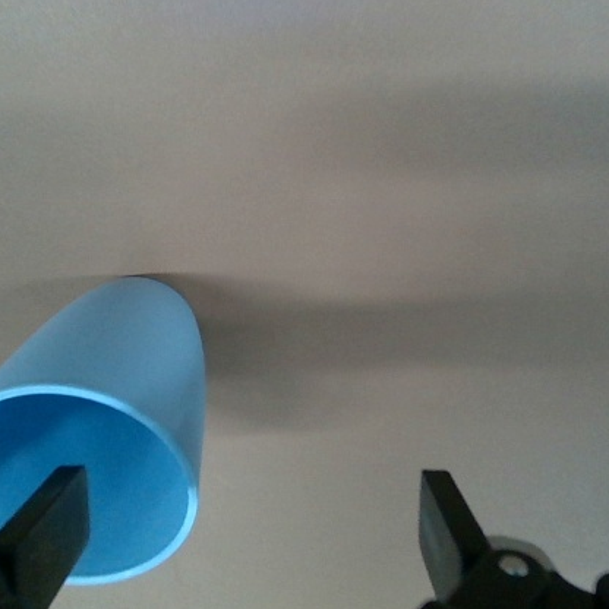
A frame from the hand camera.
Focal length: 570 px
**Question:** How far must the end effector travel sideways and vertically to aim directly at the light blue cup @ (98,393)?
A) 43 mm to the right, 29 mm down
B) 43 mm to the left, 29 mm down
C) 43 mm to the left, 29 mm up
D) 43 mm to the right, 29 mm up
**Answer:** C) 43 mm to the left, 29 mm up

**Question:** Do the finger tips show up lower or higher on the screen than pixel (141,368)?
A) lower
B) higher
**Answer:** A) lower

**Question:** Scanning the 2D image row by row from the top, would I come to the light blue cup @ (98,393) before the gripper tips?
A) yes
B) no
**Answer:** A) yes

